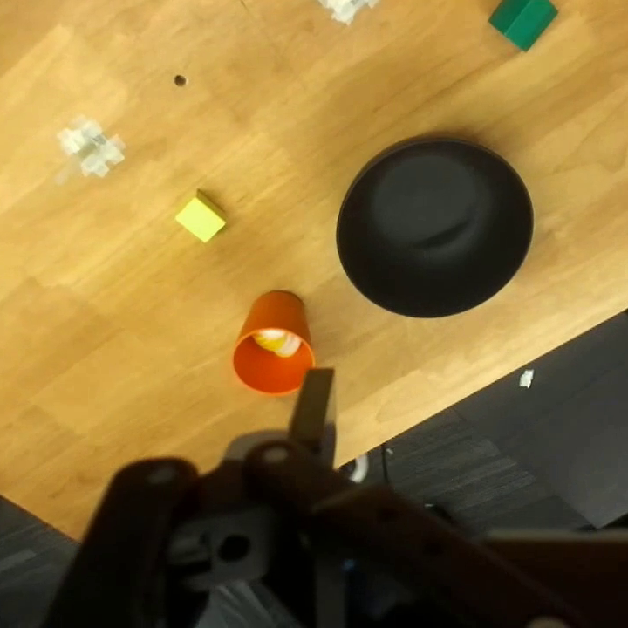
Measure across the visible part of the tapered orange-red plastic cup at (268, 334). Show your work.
Actual size ≈ 9.8 cm
Edge pixels: (261, 296), (280, 395)
Size in the image = √((280 - 261)² + (395 - 296)²) = 101 px
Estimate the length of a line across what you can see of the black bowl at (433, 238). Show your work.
Actual size ≈ 17.0 cm
Edge pixels: (337, 227), (532, 227)
Size in the image = 532 - 337 = 195 px
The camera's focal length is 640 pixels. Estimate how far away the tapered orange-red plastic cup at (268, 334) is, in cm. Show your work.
Distance from the camera = focal length · actual size / size in the image = 640 · 9.8 / 101 = 62.1 cm
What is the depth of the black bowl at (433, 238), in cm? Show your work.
Distance from the camera = focal length · actual size / size in the image = 640 · 17.0 / 195 = 55.8 cm
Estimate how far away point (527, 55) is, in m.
0.533
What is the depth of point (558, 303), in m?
0.678
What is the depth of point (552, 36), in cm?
52.5
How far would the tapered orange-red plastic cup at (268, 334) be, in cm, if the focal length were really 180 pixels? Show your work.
Distance from the camera = focal length · actual size / size in the image = 180 · 9.8 / 101 = 17.5 cm
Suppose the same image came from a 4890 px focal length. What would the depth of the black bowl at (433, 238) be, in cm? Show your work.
Distance from the camera = focal length · actual size / size in the image = 4890 · 17.0 / 195 = 426.3 cm
